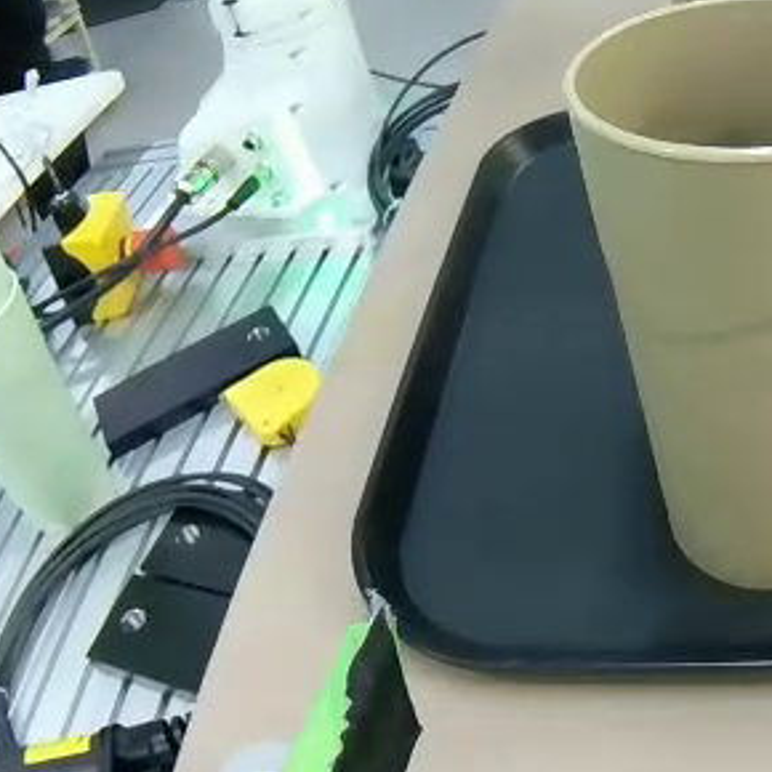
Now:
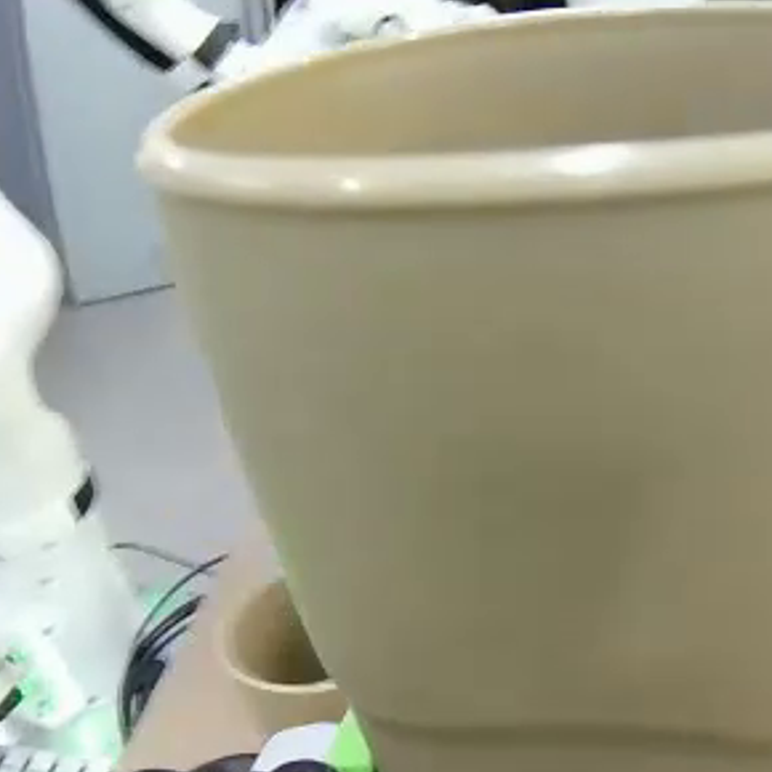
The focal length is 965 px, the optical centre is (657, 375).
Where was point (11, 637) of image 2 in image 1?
[250, 123]
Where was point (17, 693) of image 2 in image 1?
[252, 183]
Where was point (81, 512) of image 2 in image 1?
out of view
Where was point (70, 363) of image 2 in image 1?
[192, 46]
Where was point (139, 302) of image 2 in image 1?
out of view
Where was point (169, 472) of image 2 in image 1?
hidden
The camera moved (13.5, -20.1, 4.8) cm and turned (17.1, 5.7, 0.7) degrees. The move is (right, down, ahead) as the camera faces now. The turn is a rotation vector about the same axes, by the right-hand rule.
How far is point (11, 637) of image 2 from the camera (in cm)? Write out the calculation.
In image 1: (250, 123)
Lens distortion: too large to triangulate
Depth ≈ 65.1 cm
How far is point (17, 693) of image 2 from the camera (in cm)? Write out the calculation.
In image 1: (252, 183)
Lens distortion: too large to triangulate
Depth ≈ 65.3 cm
